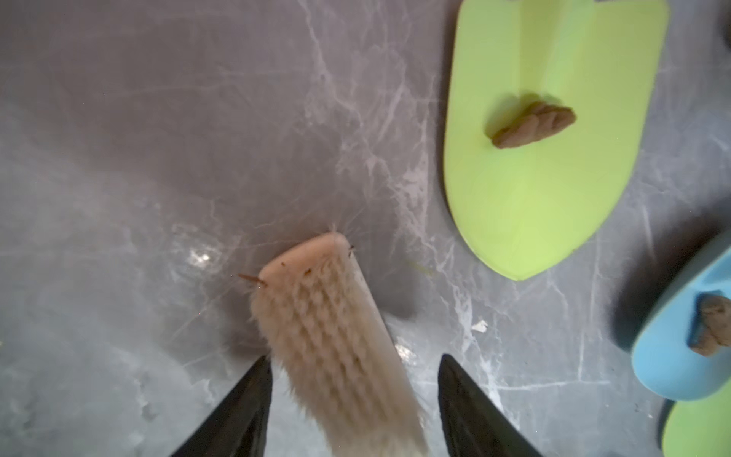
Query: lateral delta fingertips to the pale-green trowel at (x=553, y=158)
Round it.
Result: right by 8 centimetres
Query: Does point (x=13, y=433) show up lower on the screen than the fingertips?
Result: yes
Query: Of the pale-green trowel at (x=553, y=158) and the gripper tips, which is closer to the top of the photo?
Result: the pale-green trowel at (x=553, y=158)
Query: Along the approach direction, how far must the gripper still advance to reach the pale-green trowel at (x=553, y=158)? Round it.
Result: around 4 centimetres
